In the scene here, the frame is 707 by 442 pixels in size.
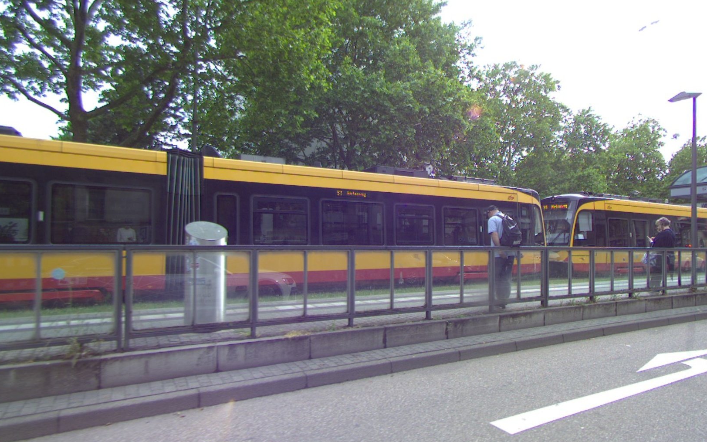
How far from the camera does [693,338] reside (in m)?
5.99

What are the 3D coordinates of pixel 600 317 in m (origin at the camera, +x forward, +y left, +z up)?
(6.79, -4.04, -1.52)

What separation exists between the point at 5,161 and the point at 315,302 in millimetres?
6680

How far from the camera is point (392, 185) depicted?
12.5 m

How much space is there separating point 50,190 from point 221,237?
6.23m

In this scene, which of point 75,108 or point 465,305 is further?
point 75,108

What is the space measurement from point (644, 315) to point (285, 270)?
25.3 ft

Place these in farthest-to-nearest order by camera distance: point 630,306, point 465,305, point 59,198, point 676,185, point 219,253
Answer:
1. point 676,185
2. point 59,198
3. point 630,306
4. point 465,305
5. point 219,253

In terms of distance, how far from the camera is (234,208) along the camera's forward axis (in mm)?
10365

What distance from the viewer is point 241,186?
10430 mm

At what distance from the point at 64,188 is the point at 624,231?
66.3 ft

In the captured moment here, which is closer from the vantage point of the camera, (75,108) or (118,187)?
(118,187)

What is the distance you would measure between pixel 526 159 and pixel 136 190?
43.3 m

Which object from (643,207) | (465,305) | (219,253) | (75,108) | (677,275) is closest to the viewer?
(219,253)

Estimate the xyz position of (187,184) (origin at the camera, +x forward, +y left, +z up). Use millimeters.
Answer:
(9959, 3761, 794)

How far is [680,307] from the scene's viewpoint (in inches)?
313

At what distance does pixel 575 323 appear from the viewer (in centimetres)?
639

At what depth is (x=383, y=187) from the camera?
12505mm

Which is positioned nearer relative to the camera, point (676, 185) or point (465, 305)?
point (465, 305)

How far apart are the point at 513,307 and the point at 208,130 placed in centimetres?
2660

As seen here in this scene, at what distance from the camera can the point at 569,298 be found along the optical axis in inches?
275

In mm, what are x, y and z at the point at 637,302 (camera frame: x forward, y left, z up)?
(8010, -5503, -1521)

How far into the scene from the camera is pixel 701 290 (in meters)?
9.30
